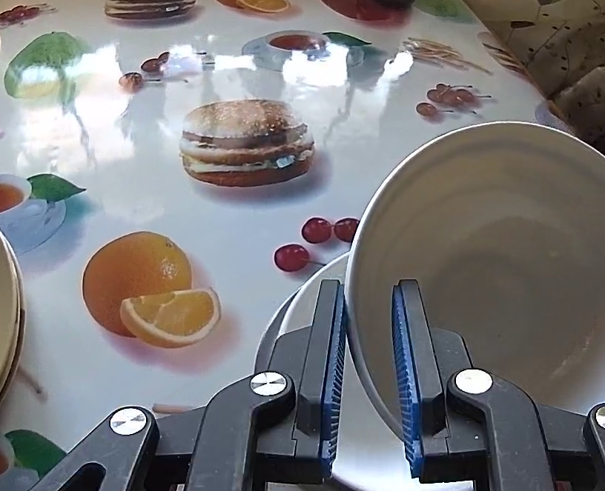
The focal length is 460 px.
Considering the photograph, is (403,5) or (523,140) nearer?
(523,140)

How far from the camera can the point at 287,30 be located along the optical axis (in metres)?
0.39

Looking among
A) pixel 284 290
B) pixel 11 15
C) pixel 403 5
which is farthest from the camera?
pixel 403 5

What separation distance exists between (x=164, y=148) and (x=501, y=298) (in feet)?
0.78

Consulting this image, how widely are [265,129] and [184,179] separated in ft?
0.24

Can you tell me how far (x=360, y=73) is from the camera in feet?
1.22

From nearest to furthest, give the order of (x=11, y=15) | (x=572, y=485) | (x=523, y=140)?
(x=572, y=485) → (x=523, y=140) → (x=11, y=15)

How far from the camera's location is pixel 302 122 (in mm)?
330

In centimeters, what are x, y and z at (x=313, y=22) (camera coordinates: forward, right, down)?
(40.7, 0.6, -21.6)

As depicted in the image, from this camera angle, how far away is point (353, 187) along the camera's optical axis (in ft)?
1.00

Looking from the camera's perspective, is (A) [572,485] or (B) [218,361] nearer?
(A) [572,485]

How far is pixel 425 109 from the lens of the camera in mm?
360

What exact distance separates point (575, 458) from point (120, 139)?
0.31 m

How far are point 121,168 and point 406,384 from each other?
0.839 ft

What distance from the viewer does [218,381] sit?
0.23 meters

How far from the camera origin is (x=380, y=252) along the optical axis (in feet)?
0.44

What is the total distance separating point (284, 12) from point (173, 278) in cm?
29.9

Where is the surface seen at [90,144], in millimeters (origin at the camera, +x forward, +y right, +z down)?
(290, -151, -65)

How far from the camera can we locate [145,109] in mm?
315

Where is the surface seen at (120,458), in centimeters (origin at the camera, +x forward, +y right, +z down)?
(6.5, -3.1, 3.6)

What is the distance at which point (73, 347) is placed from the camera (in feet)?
0.73

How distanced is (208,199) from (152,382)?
120 millimetres
